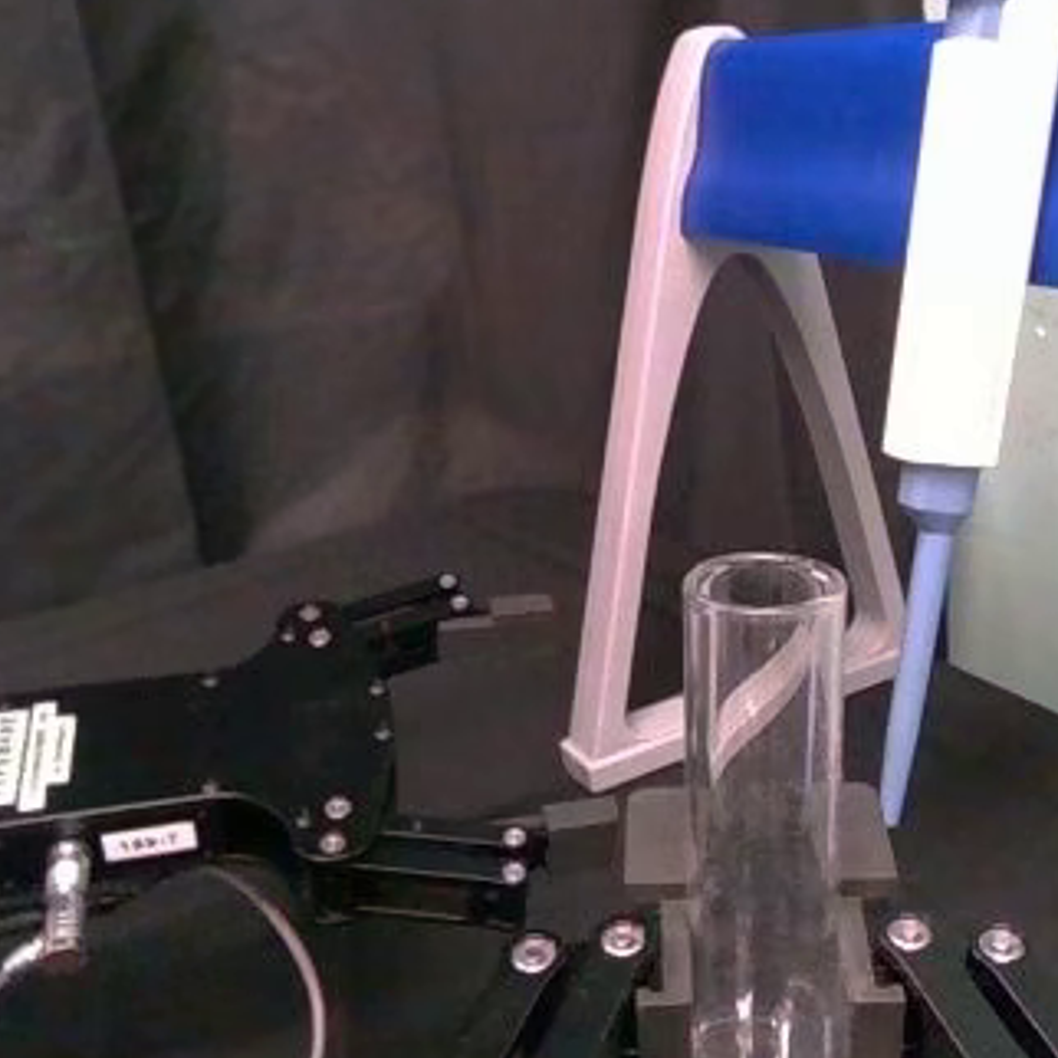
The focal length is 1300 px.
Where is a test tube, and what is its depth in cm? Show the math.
Location: (763, 655)
Endpoints: (692, 823), (833, 822)
Size in pixels = √((833 − 692)² + (823 − 822)²) = 141 px
Physical size ≈ 1.5 cm
Distance from the camera = focal length × physical size ÷ size in pixels = 1300 × 1.5 ÷ 141 = 13.8 cm
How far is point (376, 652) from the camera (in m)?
0.364
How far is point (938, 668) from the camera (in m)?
0.563
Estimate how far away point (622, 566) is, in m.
0.489
